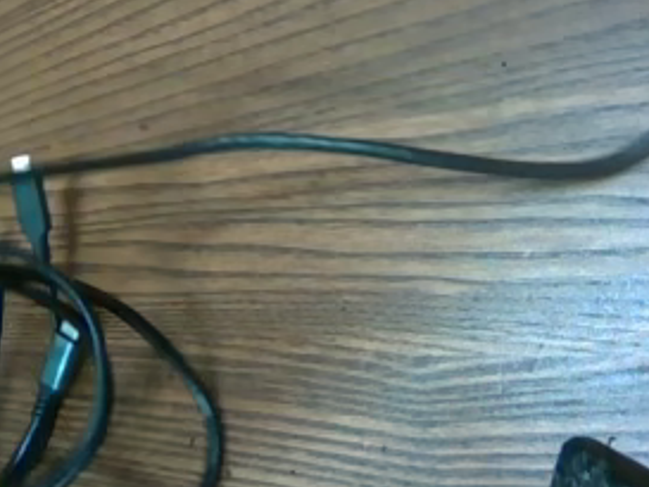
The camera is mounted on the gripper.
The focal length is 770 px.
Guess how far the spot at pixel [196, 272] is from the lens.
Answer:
0.269 m
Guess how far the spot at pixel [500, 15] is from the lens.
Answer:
0.238 m
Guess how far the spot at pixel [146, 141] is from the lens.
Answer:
0.289 m
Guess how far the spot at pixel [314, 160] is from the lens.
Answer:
0.257 m
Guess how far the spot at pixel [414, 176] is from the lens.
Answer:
0.242 m
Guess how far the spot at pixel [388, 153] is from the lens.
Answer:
0.246 m
